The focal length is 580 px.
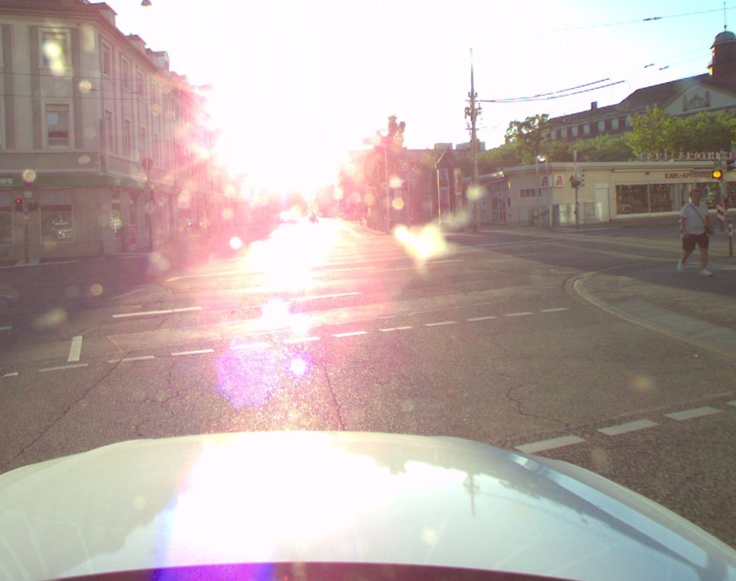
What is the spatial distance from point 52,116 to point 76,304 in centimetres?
1840

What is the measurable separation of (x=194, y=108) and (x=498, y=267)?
38.7 metres

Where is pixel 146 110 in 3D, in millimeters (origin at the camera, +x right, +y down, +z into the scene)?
(-13602, -10838, 32806)

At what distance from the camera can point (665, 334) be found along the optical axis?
754 cm

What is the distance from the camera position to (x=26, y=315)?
904cm

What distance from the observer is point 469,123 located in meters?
35.0

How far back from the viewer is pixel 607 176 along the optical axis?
135ft

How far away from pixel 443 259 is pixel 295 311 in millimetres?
8823

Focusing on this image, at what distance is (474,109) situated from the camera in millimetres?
34753

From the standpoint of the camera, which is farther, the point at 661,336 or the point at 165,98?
the point at 165,98

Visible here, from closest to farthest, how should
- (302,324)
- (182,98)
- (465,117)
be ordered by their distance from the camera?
(302,324)
(465,117)
(182,98)

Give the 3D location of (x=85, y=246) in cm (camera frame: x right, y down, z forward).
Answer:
(-1315, -195, 2517)

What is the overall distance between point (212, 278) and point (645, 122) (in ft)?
175

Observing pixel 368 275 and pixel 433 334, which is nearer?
pixel 433 334

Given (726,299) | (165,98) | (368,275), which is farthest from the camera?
(165,98)

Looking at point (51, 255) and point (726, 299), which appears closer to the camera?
point (726, 299)

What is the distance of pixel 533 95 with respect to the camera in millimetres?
31412

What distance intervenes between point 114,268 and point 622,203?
36.2 metres

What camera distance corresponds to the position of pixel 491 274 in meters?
13.8

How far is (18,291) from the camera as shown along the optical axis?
1258cm

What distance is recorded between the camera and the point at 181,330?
778 centimetres

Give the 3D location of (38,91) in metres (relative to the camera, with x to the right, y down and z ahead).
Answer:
(-14.89, -8.79, 23.39)

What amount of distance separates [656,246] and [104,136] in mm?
22347
